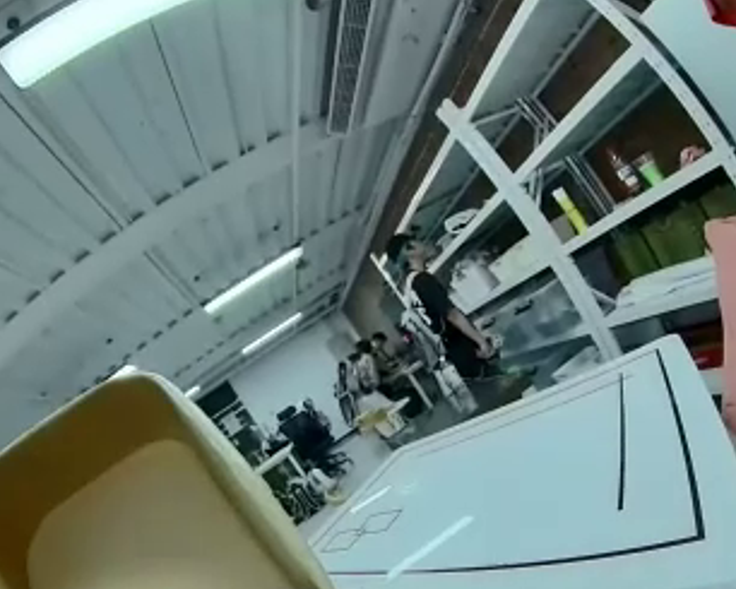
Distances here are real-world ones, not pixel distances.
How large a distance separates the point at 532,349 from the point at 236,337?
4.28 m

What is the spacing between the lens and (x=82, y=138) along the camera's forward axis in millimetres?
1729

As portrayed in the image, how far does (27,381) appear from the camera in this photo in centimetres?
274.7

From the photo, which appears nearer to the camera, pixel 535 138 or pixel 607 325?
pixel 607 325

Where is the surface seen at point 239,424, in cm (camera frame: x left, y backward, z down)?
(198.3, -510.0, 192.0)

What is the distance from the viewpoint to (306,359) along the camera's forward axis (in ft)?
18.55

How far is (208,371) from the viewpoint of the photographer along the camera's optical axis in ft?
17.11

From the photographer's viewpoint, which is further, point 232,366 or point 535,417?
point 232,366

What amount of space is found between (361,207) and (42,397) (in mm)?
4664

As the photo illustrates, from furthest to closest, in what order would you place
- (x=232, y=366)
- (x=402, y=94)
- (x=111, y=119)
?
(x=232, y=366)
(x=402, y=94)
(x=111, y=119)

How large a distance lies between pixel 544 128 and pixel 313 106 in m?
1.66

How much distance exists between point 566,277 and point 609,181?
0.70 m

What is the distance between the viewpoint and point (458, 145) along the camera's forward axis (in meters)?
2.26

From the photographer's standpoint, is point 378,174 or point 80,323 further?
point 378,174

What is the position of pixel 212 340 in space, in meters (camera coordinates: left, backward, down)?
(2.293, -5.124, 0.593)

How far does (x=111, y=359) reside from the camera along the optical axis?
378.9 centimetres

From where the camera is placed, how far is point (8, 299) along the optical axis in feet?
6.58

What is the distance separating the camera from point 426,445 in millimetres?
949

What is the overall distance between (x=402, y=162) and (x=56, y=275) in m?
3.21

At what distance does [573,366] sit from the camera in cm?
215.4

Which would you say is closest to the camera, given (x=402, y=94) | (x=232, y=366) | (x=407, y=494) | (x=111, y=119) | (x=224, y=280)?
(x=407, y=494)

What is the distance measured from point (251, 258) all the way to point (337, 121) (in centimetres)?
213.3

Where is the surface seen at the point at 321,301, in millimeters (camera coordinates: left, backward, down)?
(736, -5834, 99)
